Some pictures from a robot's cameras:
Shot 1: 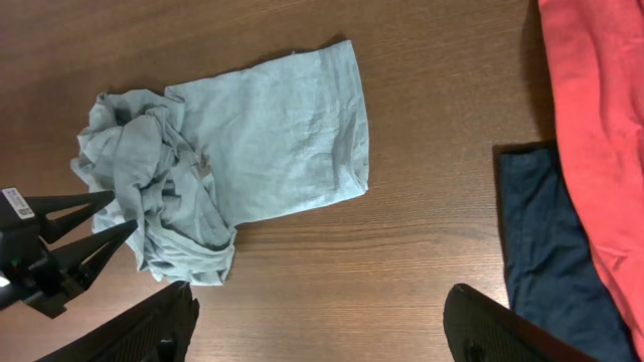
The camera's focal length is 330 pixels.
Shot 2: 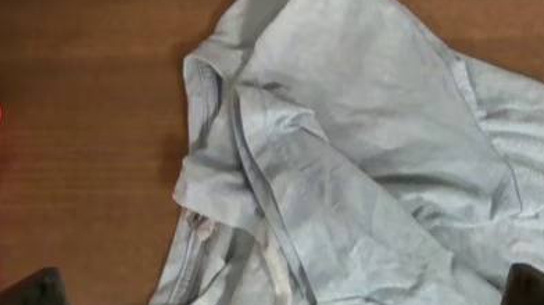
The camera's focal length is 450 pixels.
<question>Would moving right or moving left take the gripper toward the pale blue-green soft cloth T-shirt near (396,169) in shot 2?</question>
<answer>Right.</answer>
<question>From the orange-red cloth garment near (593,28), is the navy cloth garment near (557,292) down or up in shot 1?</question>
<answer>Down.</answer>
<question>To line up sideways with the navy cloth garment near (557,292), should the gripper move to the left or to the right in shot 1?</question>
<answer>Right.</answer>
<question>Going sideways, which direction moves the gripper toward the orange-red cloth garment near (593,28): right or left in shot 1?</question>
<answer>Right.</answer>
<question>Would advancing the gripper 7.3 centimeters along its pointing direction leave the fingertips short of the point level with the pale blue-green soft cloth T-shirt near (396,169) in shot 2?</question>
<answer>Yes.</answer>
